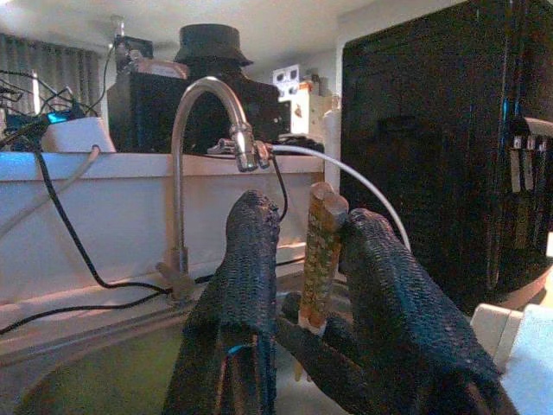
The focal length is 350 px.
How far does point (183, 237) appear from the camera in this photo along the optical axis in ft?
1.753

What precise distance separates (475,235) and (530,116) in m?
0.185

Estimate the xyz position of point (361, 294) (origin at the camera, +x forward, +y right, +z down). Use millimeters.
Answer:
(79, 19, 19)

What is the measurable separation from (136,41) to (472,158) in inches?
25.52

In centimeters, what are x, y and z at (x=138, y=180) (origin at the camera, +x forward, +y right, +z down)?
(51.5, -20.3, -4.7)

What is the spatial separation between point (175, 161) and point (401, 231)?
335 mm

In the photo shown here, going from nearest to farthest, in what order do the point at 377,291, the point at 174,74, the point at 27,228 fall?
the point at 377,291
the point at 27,228
the point at 174,74

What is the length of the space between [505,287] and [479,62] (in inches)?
12.55

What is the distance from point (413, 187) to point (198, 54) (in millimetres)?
474

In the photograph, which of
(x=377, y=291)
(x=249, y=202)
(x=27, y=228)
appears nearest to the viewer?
(x=377, y=291)

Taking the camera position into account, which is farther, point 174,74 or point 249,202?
point 174,74

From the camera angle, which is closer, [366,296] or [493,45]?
[366,296]

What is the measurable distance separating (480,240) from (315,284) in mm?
456

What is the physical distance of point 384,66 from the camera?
1.863 feet

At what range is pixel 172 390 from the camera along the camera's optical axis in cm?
5.8

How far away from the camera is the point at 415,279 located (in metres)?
0.069

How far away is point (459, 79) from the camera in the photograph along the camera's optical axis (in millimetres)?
479

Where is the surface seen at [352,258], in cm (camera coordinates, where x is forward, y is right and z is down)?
(8.8, 1.9, 1.2)

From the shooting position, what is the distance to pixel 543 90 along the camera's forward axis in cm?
49.7

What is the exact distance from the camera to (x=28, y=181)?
42.6 centimetres

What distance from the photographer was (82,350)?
0.418m

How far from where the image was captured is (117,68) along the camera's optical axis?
25.93 inches

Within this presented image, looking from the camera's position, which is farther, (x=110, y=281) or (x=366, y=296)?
(x=110, y=281)
